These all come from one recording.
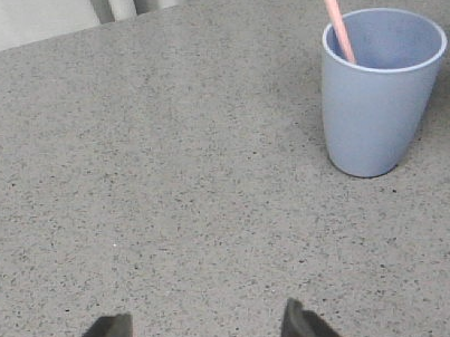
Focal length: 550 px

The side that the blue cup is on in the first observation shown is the right.
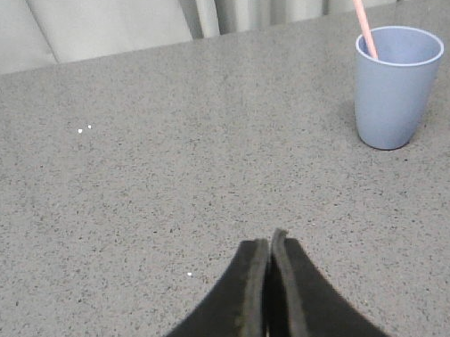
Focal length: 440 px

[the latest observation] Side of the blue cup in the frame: right.
